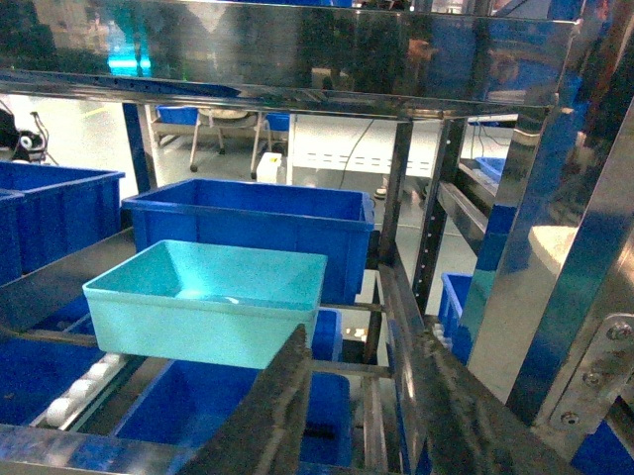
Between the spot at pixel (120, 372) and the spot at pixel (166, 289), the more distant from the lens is the spot at pixel (166, 289).
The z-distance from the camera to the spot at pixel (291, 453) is 8.4 cm.
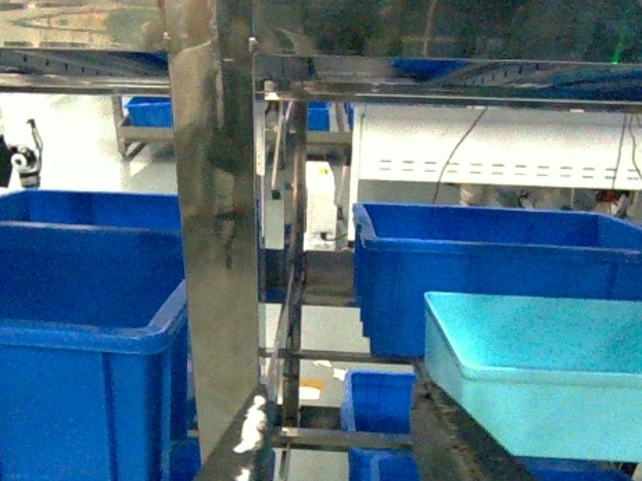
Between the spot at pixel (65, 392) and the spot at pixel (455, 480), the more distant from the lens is the spot at pixel (65, 392).
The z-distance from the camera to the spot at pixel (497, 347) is 76.4 cm.
